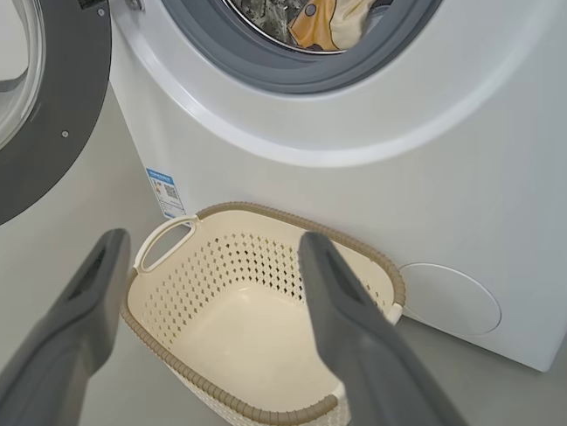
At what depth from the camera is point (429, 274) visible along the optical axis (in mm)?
465

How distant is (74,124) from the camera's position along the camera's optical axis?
0.450 metres

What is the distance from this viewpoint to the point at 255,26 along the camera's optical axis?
497 mm

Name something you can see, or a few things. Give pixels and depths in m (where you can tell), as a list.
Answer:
- clothes [336,10]: 0.462 m
- white washing machine [517,121]: 0.321 m
- cream basket [253,404]

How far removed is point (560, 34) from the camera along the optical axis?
0.274 meters

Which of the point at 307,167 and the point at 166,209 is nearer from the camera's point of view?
the point at 307,167

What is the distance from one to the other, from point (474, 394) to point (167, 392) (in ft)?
1.072

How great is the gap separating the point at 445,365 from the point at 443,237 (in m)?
0.156

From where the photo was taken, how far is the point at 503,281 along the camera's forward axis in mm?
421

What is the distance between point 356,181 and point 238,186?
171mm

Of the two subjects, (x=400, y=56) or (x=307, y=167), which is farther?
(x=307, y=167)

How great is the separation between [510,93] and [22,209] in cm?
47.7

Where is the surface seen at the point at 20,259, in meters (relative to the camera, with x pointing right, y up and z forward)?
(-0.474, -0.089, 0.716)

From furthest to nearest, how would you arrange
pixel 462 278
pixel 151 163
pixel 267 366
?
pixel 151 163 → pixel 267 366 → pixel 462 278

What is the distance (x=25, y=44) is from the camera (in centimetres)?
37.2

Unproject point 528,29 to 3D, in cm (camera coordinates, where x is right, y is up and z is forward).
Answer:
(15.3, 11.6, 28.8)

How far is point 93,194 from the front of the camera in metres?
0.845

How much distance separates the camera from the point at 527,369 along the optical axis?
0.490 m
